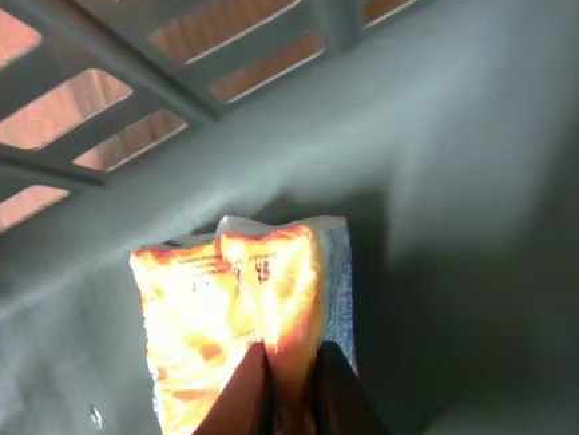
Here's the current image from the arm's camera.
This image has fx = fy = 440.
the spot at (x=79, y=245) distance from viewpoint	13 centimetres
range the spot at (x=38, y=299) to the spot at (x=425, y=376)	12 centimetres
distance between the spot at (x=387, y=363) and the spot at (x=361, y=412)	6 centimetres
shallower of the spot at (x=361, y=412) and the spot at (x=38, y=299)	The spot at (x=361, y=412)
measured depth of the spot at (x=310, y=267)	8 centimetres
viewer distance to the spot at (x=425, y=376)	12 centimetres
